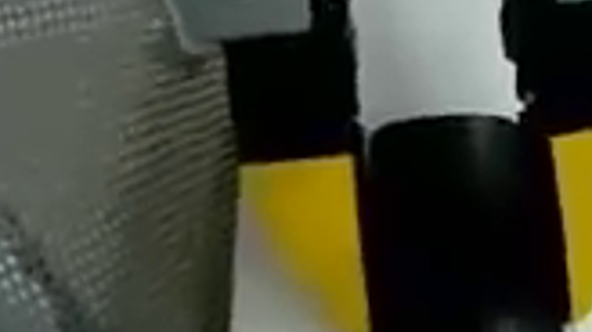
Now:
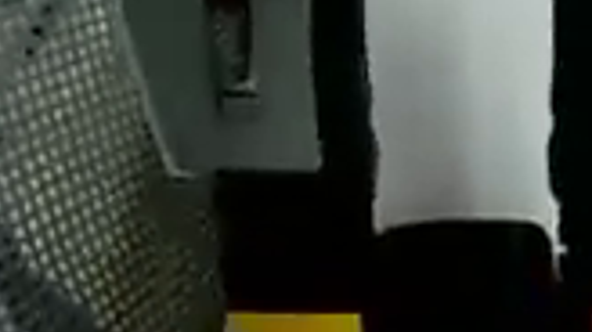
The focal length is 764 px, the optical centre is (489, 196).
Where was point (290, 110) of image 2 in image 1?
out of view
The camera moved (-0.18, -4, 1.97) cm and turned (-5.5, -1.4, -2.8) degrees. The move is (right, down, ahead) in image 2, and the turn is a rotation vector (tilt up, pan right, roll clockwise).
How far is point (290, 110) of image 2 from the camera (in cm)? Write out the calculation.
Match in image 1: out of view, so can't triangulate
Estimated depth ≈ 9.8 cm
